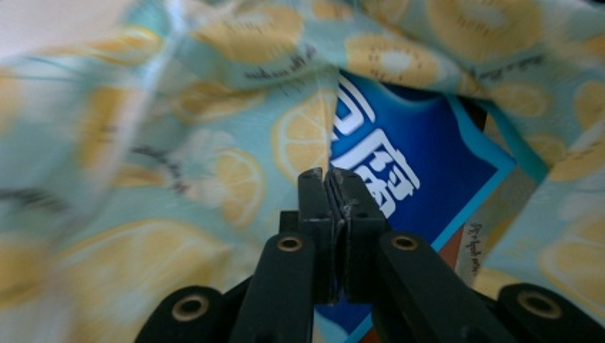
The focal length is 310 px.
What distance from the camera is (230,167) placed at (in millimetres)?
192

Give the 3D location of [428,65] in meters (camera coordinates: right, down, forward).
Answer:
(0.078, -0.066, 0.190)

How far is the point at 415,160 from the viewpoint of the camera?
0.193m

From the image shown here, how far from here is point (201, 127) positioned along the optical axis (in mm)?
202

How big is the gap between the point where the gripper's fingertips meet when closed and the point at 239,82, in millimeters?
124

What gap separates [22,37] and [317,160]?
252mm

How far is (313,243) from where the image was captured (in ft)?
0.235

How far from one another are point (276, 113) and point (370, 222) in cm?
13.6

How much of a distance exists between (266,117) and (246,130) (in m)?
0.015

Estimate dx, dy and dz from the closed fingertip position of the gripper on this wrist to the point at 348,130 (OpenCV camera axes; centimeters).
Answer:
(2.0, -3.3, 8.2)

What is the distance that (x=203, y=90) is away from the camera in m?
0.202

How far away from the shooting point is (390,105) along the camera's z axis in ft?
0.661

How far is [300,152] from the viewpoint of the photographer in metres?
0.187

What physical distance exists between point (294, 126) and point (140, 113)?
0.312 ft

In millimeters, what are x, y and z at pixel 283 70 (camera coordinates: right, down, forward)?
(-12, -64, 197)

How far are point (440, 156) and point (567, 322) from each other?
0.150 m

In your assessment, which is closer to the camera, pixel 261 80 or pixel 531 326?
pixel 531 326

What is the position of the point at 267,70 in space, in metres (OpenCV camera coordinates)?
(-0.023, -0.065, 0.198)

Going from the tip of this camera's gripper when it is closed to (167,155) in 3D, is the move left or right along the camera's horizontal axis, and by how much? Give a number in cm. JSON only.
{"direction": "left", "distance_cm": 9.4}

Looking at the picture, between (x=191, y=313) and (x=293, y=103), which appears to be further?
(x=293, y=103)

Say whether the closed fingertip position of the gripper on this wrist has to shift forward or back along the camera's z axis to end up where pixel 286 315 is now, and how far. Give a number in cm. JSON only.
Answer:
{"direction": "back", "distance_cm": 6.1}

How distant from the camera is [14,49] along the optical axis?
23.4 cm

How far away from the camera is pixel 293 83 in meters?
0.206

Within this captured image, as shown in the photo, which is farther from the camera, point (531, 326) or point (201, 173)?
point (201, 173)
